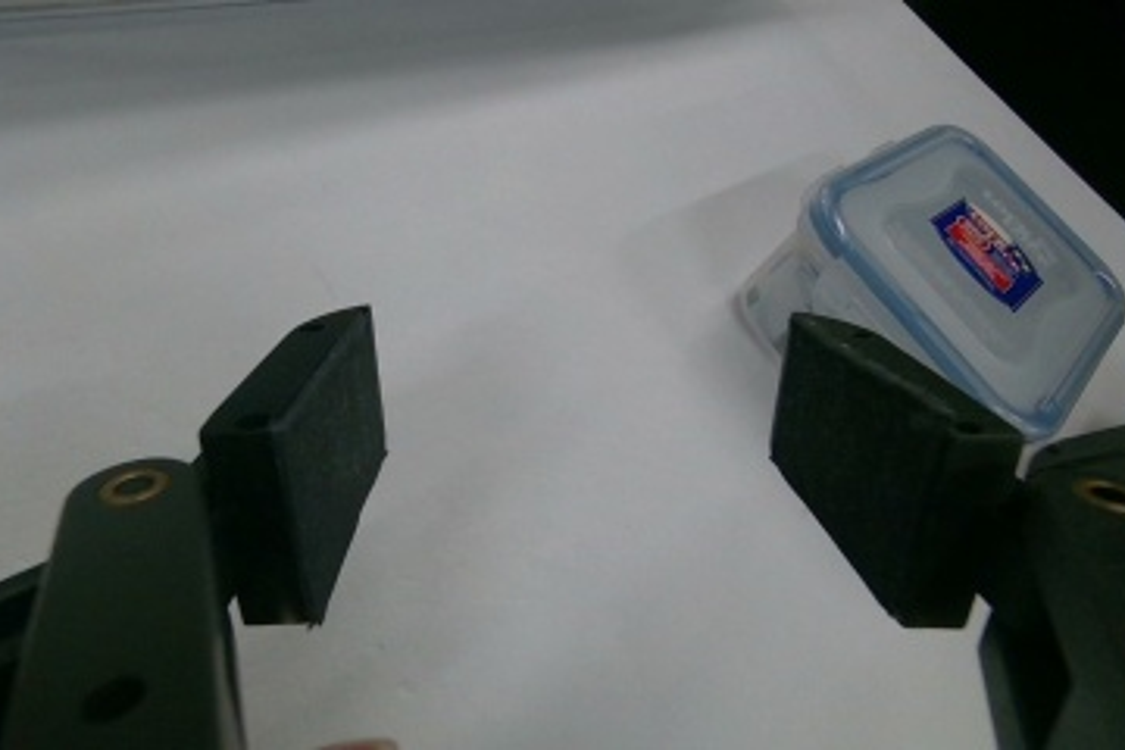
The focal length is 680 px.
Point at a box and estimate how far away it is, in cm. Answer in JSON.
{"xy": [932, 257], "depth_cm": 19.7}
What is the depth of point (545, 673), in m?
0.15
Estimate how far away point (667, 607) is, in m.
0.17
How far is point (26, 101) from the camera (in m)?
0.17
